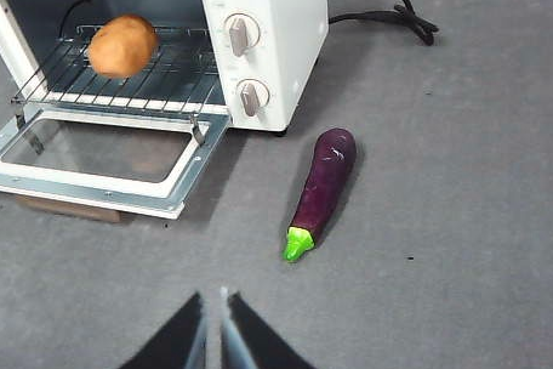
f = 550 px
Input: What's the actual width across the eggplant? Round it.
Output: Around 0.04 metres.
